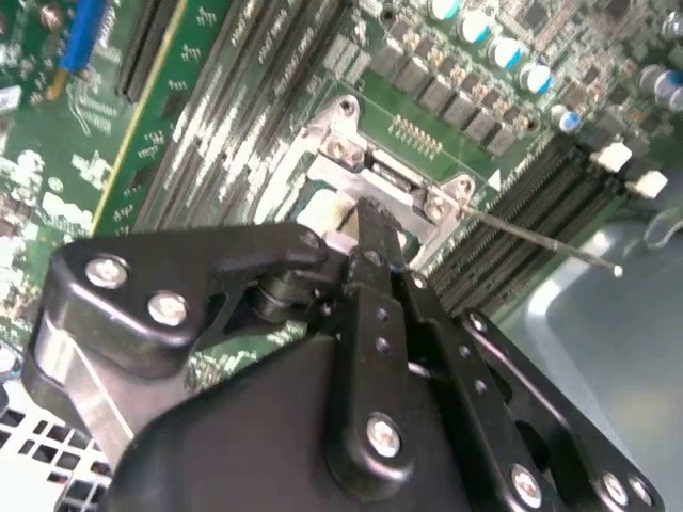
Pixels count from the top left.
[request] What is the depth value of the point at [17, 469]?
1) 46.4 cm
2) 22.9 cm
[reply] 2
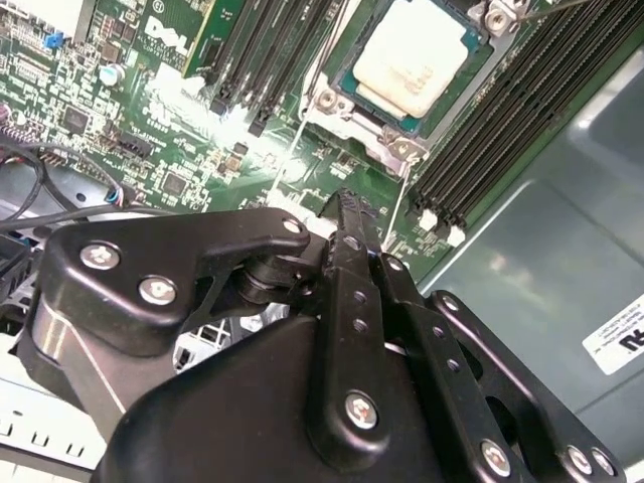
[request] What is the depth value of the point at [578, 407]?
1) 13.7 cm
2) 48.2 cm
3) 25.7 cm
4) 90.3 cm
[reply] 1
